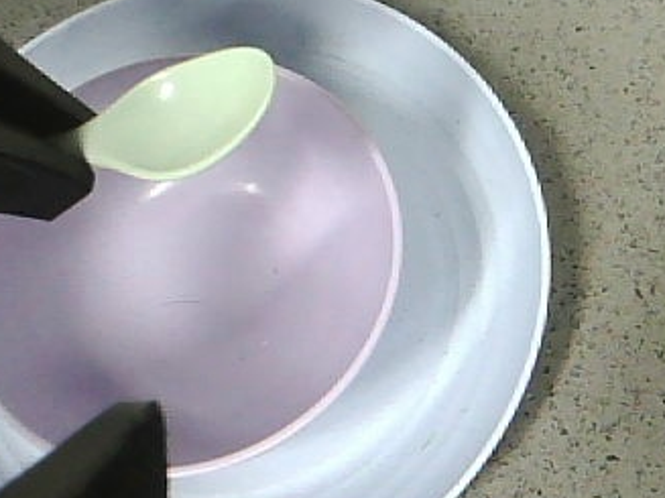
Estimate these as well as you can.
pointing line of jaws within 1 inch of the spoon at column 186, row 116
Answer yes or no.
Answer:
no
